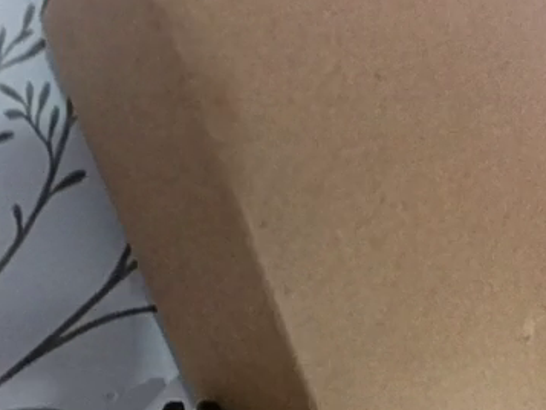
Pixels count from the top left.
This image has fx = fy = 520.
Compute the depth of point (167, 386) in camera coordinates. Use centimetres. Return JSON.
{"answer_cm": 11.0}
Which is further into the scene, point (380, 202) or point (545, 156)? Return JSON.
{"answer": "point (545, 156)"}
Point (231, 318) closer than 3.8 cm to the lens? Return JSON.
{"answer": false}
Compute the norm of the vector from point (545, 156) to point (89, 133). Use centimetres. Return JSON.
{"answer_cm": 8.3}
What's the distance from my viewpoint to point (202, 317)? Use centimetres. Return JSON.
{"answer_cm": 8.1}
what depth is point (89, 133) at
Use centimetres. Return JSON.
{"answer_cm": 8.9}
distance camera point (81, 309)
Use centimetres. Return JSON.
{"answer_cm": 9.9}
